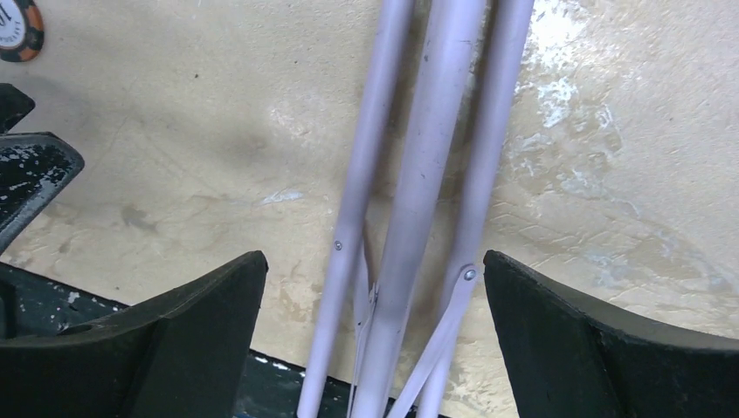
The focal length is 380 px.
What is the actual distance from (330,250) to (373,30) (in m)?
0.116

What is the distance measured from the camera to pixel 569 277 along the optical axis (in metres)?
0.205

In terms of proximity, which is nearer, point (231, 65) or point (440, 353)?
point (231, 65)

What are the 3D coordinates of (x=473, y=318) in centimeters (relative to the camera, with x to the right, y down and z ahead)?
(6.2, 6.6, 22.3)

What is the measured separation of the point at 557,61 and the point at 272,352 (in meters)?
0.236

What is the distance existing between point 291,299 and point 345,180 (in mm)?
87

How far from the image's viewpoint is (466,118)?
7.00 inches

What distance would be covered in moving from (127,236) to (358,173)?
152 millimetres

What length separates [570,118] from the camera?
0.172m

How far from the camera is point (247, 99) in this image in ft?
0.613

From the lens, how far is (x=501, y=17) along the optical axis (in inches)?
6.20

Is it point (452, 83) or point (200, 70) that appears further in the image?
point (200, 70)

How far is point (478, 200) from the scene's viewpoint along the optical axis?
185mm

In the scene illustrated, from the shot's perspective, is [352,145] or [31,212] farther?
[352,145]

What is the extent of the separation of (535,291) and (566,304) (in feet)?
0.045

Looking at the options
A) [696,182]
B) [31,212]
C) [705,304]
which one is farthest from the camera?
[705,304]

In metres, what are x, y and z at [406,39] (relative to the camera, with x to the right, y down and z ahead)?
(0.016, -0.074, 0.167)

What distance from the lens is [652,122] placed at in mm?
168

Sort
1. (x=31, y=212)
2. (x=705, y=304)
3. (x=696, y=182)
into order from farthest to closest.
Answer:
(x=705, y=304) > (x=696, y=182) > (x=31, y=212)

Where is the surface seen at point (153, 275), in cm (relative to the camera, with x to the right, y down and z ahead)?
(-13.6, 4.2, 23.9)

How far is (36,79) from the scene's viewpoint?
0.195 m

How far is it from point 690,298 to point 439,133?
18.4 centimetres

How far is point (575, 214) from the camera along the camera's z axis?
19.0cm
